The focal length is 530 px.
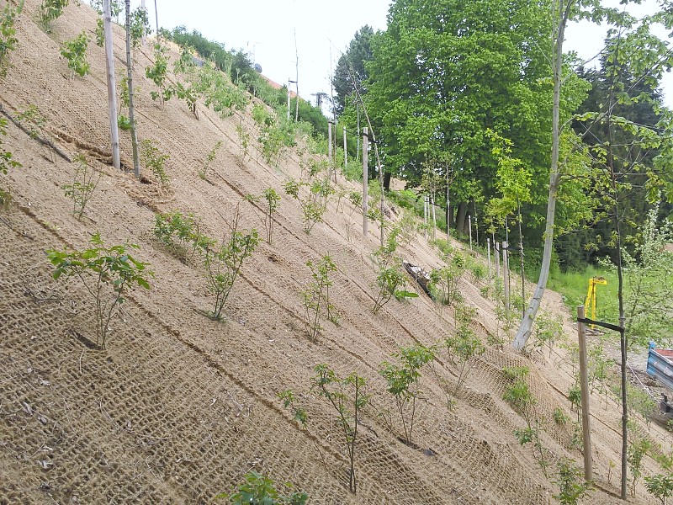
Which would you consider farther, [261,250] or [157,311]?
[261,250]

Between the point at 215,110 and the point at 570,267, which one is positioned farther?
the point at 570,267

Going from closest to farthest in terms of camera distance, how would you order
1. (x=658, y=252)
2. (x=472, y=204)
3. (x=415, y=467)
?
1. (x=415, y=467)
2. (x=658, y=252)
3. (x=472, y=204)

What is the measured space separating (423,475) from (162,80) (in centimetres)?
751

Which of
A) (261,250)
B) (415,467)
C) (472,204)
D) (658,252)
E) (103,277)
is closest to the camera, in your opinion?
(103,277)

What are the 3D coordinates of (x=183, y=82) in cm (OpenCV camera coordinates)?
(-351, -390, 1229)

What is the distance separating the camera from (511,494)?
189 inches

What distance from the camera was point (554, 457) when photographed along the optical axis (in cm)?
599

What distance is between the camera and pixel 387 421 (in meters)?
4.78

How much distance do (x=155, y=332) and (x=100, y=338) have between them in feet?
1.57

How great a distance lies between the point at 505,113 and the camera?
62.3 ft

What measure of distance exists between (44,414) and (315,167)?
9049 mm

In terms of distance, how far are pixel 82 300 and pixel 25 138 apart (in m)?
2.68

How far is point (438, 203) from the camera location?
20625mm

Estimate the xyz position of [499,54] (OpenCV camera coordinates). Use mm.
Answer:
(5581, -6792, 18328)

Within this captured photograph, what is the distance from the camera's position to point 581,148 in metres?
6.83

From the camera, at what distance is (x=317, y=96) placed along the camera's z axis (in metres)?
26.5

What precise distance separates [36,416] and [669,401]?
14.4m

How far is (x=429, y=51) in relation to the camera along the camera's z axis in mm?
19922

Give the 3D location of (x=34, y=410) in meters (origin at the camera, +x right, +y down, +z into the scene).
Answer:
(-1.63, 0.85, 2.88)

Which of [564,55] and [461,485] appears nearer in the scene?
[461,485]

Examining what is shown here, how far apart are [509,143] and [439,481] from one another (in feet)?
23.2

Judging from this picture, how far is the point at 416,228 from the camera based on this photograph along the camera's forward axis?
1609 cm
